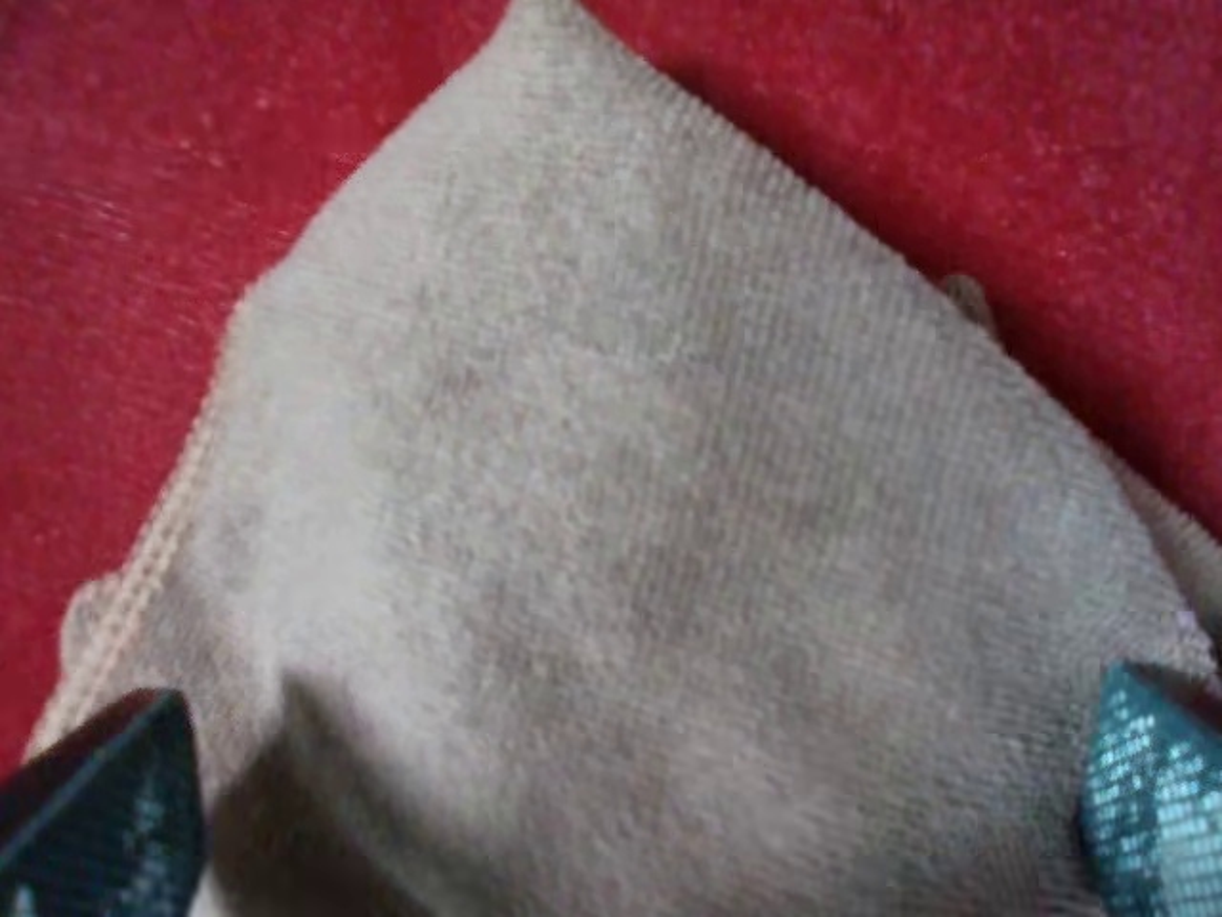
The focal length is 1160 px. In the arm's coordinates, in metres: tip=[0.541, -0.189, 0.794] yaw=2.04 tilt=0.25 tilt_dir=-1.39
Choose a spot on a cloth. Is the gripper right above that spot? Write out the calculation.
Cloth: at (631, 518)
Going straight down, the gripper lands at: (638, 749)
Gap right in the image ≈ -0.003 m
Gap up in the image ≈ 0.023 m
Image right, in the arm's axes = (cos(yaw), sin(yaw)) = (cos(2.04), sin(2.04)) = (-0.452, 0.892)
Image up, in the arm's axes = (-sin(yaw), cos(yaw)) = (-0.892, -0.452)
Move = gap right × image right + gap up × image up = -0.003 × (-0.452, 0.892) + 0.023 × (-0.892, -0.452) = (-0.019, -0.013) m
Target = tip + move = (0.541, -0.189) + (-0.019, -0.013) = (0.522, -0.202) m
Length of the move = √((-0.019)² + (-0.013)²) = 0.023 m
Lined up (within 0.02 m)? 0.023 ≥ 0.02, so no
